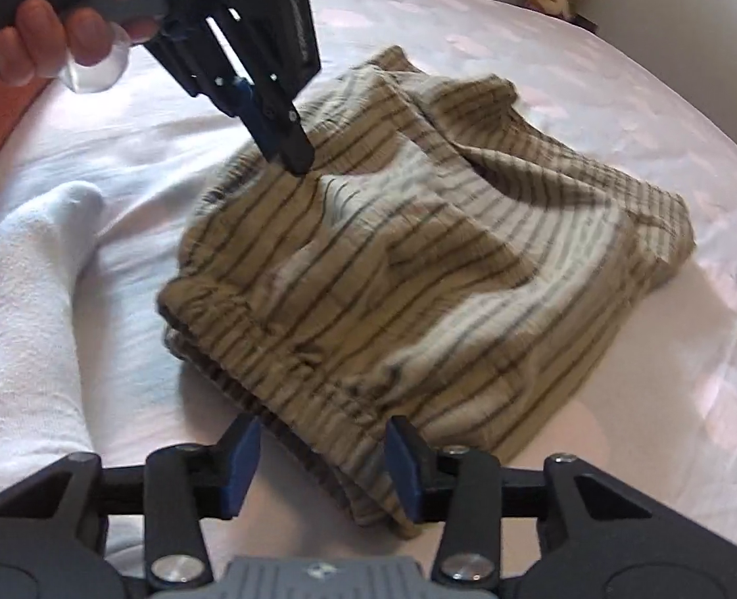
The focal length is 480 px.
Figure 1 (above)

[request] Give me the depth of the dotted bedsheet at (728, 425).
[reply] 26.5 cm.
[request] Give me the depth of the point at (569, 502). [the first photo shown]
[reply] 7.1 cm.
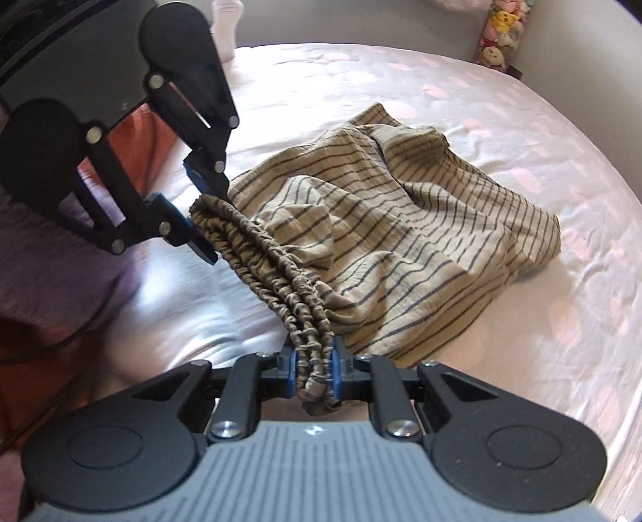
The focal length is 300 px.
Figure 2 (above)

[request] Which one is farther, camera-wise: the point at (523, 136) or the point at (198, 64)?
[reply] The point at (523, 136).
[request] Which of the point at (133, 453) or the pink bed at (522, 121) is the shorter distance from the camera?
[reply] The point at (133, 453).
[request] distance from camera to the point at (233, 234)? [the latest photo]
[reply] 16.4 cm.
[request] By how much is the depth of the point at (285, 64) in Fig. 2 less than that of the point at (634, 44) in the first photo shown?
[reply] 113.1 cm.
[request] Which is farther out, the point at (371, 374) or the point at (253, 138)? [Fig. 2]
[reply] The point at (253, 138).
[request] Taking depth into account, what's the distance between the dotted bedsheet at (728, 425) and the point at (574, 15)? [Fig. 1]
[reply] 219.4 cm.
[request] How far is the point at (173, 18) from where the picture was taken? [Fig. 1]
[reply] 17.6 cm.
